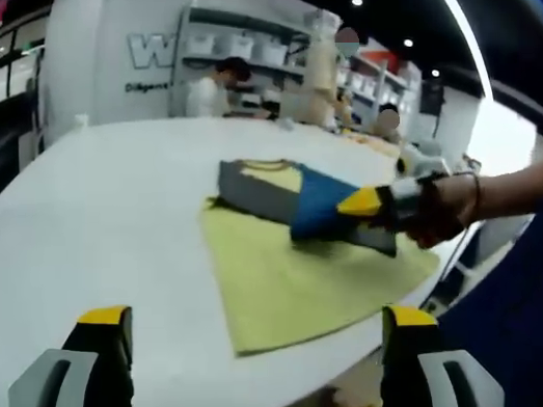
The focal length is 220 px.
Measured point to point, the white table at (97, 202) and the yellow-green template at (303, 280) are 353 mm apart.
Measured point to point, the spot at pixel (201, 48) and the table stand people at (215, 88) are 844 mm apart.
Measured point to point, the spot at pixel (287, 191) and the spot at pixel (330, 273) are 209 mm apart.
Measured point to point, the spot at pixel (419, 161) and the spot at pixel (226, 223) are 285 mm apart.
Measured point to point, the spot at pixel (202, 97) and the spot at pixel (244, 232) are 1378 mm apart.
